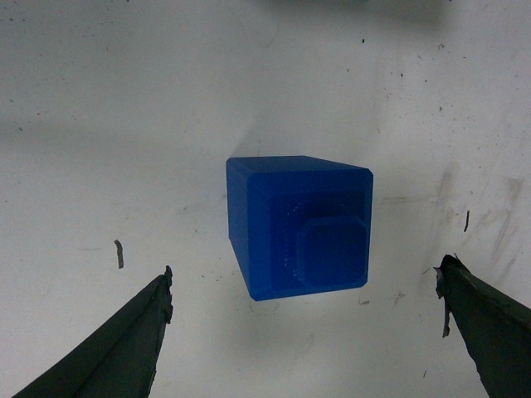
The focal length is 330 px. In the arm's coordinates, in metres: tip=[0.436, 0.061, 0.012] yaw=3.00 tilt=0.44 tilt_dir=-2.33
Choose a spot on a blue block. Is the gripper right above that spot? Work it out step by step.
Blue block: pixel (299, 209)
Going straight down, the gripper lands at: (282, 265)
Gap right in the image ≈ 0.005 m
Gap up in the image ≈ 0.019 m
Image right, in the arm's axes = (cos(yaw), sin(yaw)) = (cos(3.00), sin(3.00)) = (-0.990, 0.141)
Image up, in the arm's axes = (-sin(yaw), cos(yaw)) = (-0.141, -0.990)
Move = gap right * image right + gap up * image up = 0.005 * (-0.990, 0.141) + 0.019 * (-0.141, -0.990) = (-0.008, -0.018) m
New position = tip + move = (0.436, 0.061) + (-0.008, -0.018) = (0.428, 0.043) m
Distance to move = sqrt((-0.008)^2 + (-0.018)^2) = 0.01970 m
Lined up (within 0.02 m)? 0.01970 < 0.02, so yes
